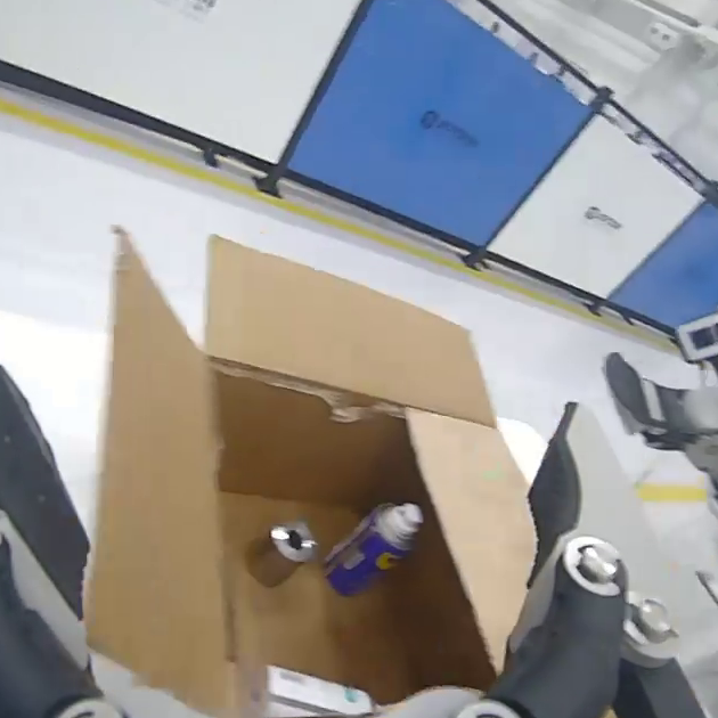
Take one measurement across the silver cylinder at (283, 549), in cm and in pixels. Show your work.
True size ≈ 6.4 cm
Opposite edges: (251, 574), (309, 530)
Size in the image = √((309 − 251)² + (574 − 530)²) = 73 px
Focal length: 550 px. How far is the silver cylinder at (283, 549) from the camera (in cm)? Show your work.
Distance = focal length × true size ÷ size in the image = 550 × 6.4 ÷ 73 = 48.2 cm
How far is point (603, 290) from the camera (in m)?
4.04
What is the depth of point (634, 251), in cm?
381.7
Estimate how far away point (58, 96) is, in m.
2.14
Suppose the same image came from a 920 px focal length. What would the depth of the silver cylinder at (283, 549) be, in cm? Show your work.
Distance = focal length × true size ÷ size in the image = 920 × 6.4 ÷ 73 = 80.7 cm
